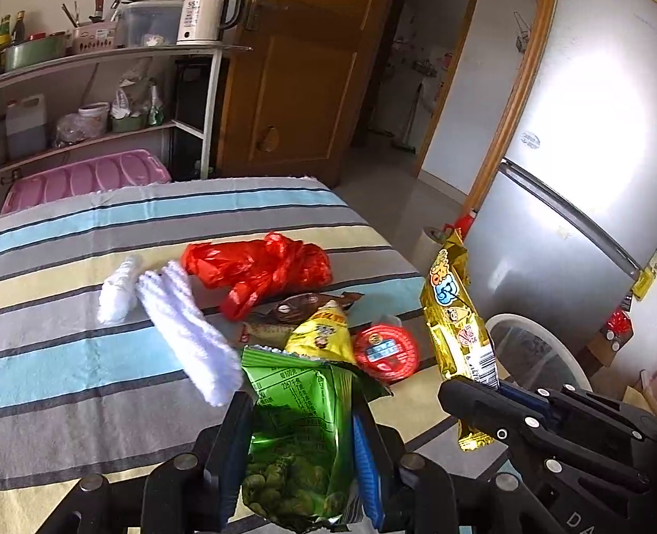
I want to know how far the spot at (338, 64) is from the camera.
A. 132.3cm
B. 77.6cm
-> A
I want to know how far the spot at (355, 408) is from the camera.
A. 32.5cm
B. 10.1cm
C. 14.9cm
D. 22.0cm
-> B
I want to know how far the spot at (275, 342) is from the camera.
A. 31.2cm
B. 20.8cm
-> B
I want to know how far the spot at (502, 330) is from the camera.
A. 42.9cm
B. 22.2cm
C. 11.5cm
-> A
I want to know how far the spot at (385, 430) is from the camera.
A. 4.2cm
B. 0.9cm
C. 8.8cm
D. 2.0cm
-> C
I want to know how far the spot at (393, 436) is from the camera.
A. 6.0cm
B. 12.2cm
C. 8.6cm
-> C
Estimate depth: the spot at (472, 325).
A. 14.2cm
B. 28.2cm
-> A
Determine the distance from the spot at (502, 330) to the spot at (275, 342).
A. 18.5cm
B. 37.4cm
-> B
